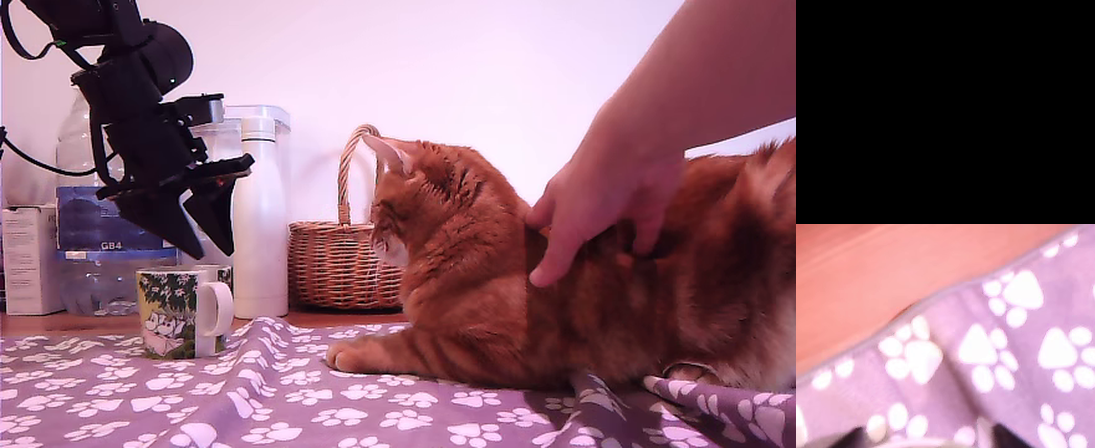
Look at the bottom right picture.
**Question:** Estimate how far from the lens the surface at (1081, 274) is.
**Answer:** About 10 in

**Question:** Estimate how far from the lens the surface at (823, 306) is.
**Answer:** About 9 in

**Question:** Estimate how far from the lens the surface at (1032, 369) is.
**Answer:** About 9 in

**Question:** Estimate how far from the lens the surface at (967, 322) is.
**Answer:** About 9 in

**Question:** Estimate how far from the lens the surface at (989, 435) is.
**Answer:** About 8 in

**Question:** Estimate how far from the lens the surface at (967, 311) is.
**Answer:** About 9 in

